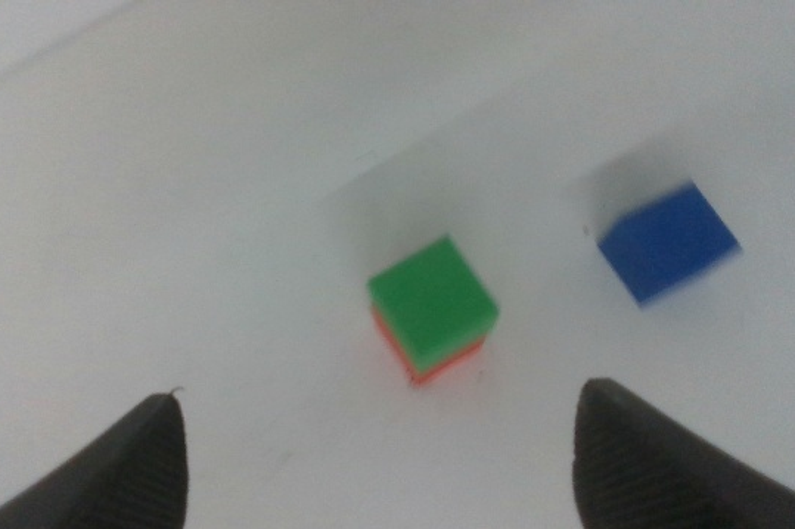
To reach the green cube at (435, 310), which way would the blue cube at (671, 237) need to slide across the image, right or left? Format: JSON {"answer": "left"}
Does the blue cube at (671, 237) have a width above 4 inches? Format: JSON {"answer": false}
